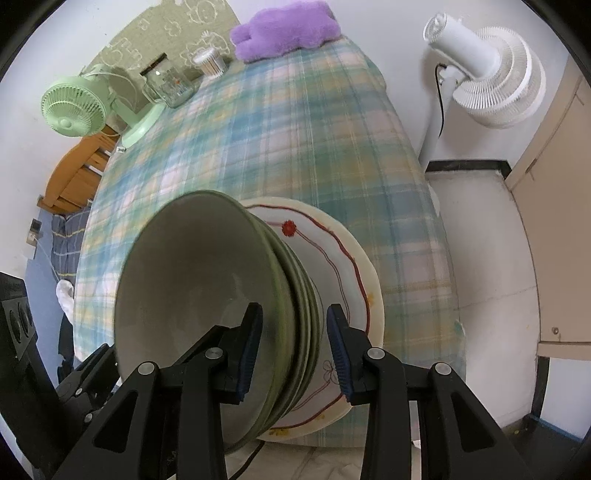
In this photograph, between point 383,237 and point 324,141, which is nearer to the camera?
point 383,237

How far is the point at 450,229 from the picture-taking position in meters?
0.83

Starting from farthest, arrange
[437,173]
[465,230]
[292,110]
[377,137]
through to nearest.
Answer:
[437,173] → [465,230] → [292,110] → [377,137]

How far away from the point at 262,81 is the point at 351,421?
50.7 centimetres

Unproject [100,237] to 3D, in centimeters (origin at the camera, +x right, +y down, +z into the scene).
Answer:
(-42.2, -3.3, 36.3)

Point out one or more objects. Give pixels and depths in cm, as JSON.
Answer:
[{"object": "plaid-covered table", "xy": [295, 147], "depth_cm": 25.5}]

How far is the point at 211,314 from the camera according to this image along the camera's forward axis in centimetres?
13.5

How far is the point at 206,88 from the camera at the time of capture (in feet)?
1.29

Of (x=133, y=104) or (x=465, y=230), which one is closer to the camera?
(x=133, y=104)

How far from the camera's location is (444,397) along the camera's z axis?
50 millimetres

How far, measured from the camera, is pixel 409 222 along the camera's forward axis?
0.627ft

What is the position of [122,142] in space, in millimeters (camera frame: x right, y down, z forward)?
(-482, -310, 448)

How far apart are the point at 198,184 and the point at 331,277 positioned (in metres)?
0.24

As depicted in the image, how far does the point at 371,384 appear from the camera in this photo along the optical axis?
0.07 m

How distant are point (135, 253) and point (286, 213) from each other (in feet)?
0.37

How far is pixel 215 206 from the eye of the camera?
10.3cm

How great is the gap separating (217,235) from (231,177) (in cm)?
18.3

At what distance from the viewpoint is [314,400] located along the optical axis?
0.423 feet
